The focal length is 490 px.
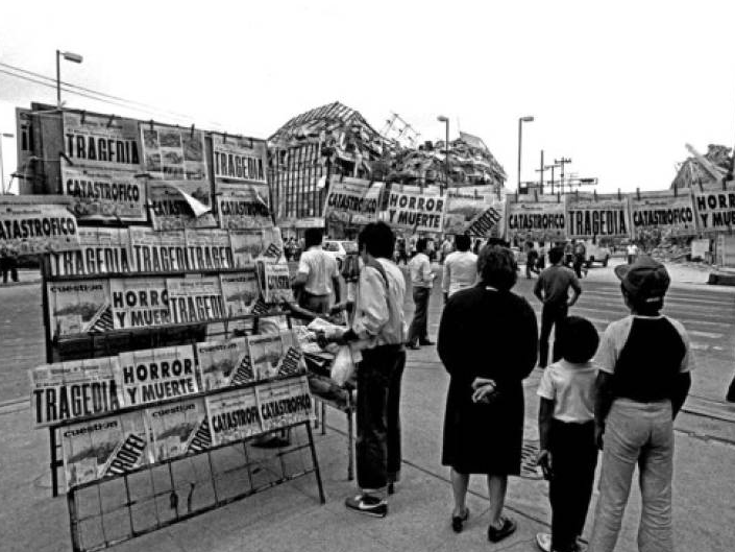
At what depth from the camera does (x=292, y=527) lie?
3.17 metres

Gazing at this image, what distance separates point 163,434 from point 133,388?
34 centimetres

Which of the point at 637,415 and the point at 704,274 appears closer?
the point at 637,415

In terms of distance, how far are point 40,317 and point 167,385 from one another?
465 inches

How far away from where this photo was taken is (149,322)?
318cm

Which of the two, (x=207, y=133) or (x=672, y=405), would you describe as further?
(x=207, y=133)

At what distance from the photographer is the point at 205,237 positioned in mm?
3498

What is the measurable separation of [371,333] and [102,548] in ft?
6.32

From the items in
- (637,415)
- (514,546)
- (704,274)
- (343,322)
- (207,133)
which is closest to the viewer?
(637,415)

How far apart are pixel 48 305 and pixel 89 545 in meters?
1.49

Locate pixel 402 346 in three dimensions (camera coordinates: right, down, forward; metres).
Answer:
(0.26, 0.52, 3.55)

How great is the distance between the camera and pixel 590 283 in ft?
70.8

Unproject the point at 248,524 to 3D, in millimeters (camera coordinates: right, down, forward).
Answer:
(-781, 1634, 3224)

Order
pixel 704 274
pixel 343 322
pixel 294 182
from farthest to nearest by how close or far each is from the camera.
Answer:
pixel 704 274 > pixel 343 322 > pixel 294 182

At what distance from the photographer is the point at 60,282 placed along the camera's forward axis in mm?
2951

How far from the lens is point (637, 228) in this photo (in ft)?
16.0

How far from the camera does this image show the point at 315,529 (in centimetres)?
314

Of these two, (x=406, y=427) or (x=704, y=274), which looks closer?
(x=406, y=427)

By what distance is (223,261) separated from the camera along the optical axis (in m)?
3.55

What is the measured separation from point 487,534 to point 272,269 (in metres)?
2.32

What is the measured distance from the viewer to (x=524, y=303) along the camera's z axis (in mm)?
2977

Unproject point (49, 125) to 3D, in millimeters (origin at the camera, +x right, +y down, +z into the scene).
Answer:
(-1842, -871, 2904)

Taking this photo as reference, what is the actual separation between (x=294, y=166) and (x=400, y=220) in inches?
49.4
